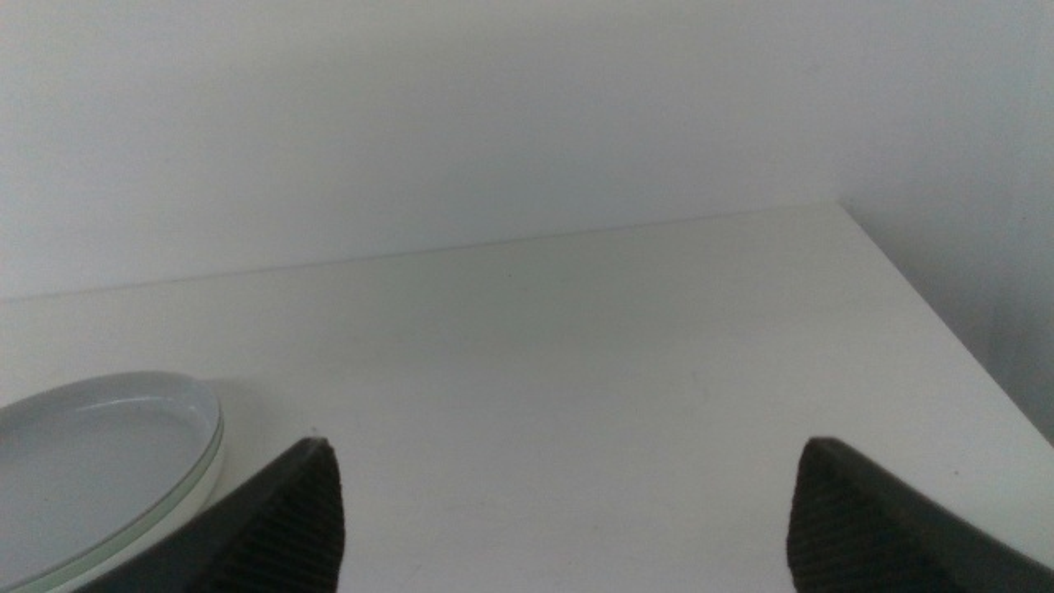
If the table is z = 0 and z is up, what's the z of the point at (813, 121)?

2.8 inches.

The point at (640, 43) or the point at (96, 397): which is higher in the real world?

The point at (640, 43).

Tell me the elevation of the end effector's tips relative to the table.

6.6 inches.

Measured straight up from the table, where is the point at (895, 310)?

0.0 inches.

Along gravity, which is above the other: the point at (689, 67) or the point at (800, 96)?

The point at (689, 67).

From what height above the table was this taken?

9.9 inches.

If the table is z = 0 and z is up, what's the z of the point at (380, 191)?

2.4 inches.

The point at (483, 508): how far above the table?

0.0 inches.

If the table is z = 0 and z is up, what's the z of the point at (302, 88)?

6.1 inches.

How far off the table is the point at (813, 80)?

4.1 inches.

